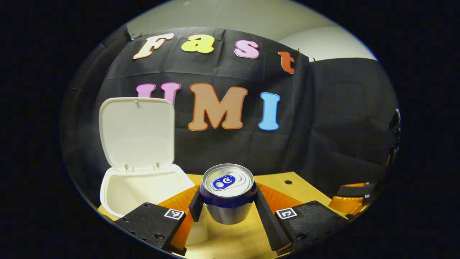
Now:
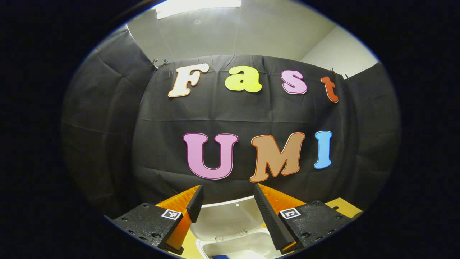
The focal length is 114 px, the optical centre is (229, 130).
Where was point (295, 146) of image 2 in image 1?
[236, 100]
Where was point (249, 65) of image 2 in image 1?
[209, 34]
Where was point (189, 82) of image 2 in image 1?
[153, 46]
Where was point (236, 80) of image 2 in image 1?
[192, 44]
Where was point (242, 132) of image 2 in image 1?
[186, 82]
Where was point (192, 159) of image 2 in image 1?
hidden
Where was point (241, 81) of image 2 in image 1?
[196, 45]
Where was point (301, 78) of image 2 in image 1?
[255, 47]
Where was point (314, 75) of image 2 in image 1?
[273, 48]
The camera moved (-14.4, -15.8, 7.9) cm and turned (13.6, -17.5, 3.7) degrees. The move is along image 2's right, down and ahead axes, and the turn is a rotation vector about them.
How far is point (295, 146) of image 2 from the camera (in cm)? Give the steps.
Same point in image 1: (236, 100)
Lens distortion: too large to triangulate
Depth: about 56.3 cm
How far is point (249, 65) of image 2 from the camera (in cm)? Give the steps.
Same point in image 1: (209, 34)
Lens distortion: too large to triangulate
Depth: about 66.3 cm
